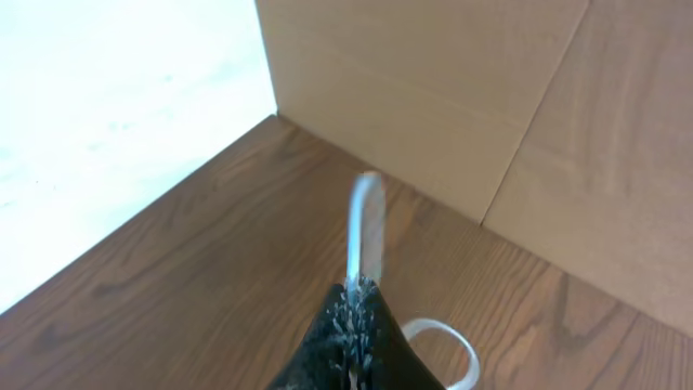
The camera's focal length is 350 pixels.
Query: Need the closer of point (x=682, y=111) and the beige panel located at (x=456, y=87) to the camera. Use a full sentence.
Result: From the camera's viewpoint, the closer of point (x=682, y=111) and the beige panel located at (x=456, y=87) is point (x=682, y=111).
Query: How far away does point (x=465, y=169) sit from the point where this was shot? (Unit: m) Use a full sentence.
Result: The camera sees point (x=465, y=169) at a depth of 0.453 m.
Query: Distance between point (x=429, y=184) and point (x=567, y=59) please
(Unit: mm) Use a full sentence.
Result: The straight-line distance between point (x=429, y=184) and point (x=567, y=59) is 253 mm.
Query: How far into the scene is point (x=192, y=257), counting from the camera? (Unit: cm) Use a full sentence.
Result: The camera sees point (x=192, y=257) at a depth of 48.4 cm.
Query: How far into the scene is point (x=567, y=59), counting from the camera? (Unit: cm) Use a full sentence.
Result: Relative to the camera, point (x=567, y=59) sits at a depth of 29.3 cm.
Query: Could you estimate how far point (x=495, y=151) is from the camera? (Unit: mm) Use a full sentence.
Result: Point (x=495, y=151) appears at a camera distance of 403 mm.
